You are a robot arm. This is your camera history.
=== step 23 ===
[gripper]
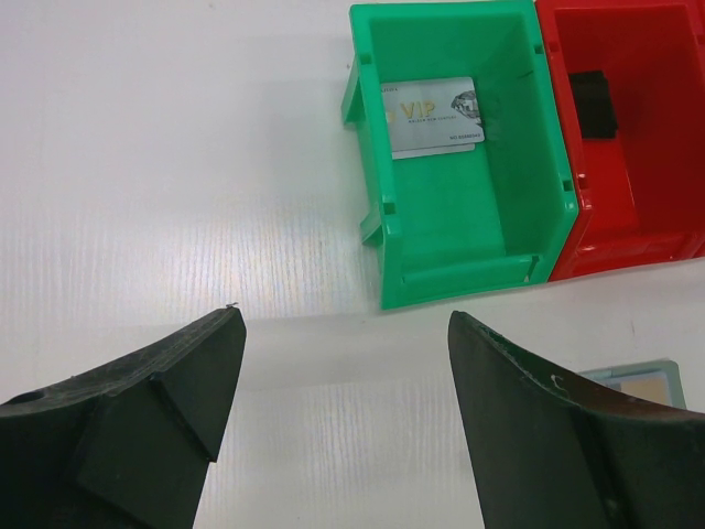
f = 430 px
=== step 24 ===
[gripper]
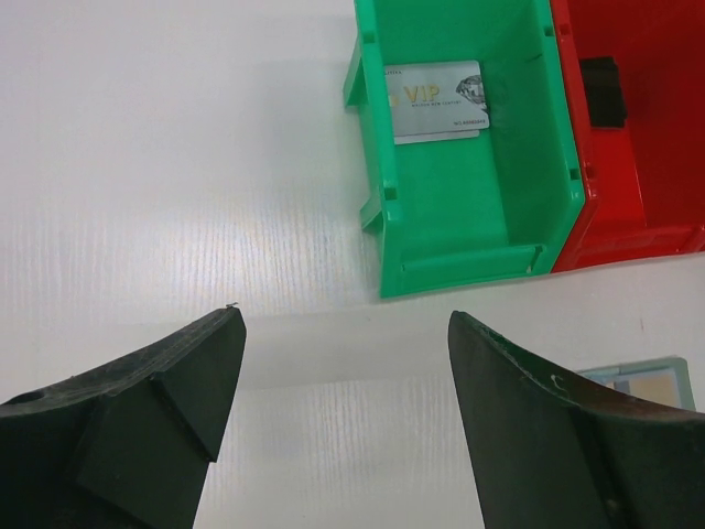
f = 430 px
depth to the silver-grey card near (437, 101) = 319 mm
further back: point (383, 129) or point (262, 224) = point (262, 224)
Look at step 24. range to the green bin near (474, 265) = 275 mm
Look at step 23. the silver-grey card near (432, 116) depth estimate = 329 mm
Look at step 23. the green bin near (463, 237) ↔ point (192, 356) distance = 256 mm
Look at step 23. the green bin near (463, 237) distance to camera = 326 mm
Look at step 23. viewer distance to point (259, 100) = 315 mm
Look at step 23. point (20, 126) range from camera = 288 mm
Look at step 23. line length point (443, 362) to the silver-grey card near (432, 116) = 185 mm
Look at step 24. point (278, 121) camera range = 305 mm
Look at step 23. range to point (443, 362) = 315 mm
